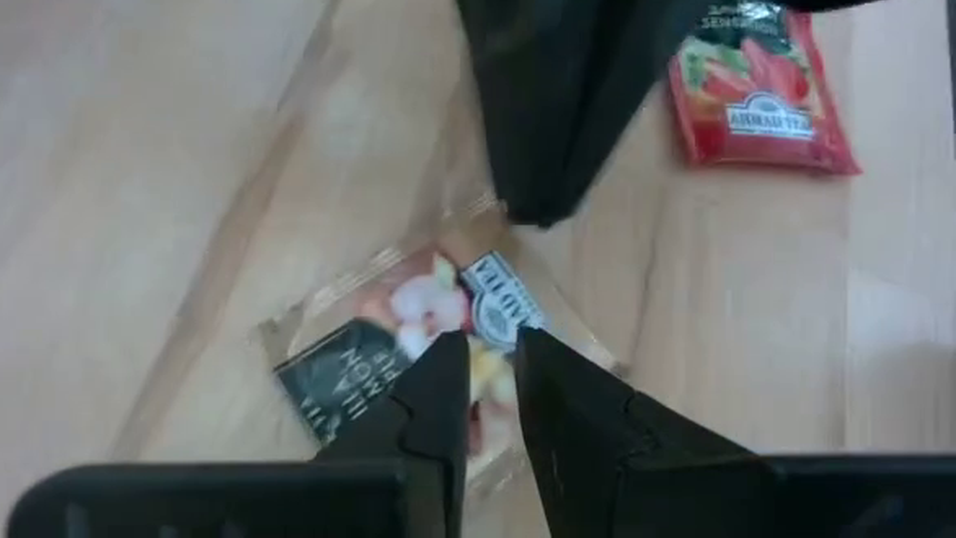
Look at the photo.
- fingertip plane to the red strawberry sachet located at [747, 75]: 3.7 inches
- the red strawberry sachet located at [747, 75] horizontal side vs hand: Right
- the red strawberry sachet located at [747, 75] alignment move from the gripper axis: Right 3.8 inches; up 2.0 inches
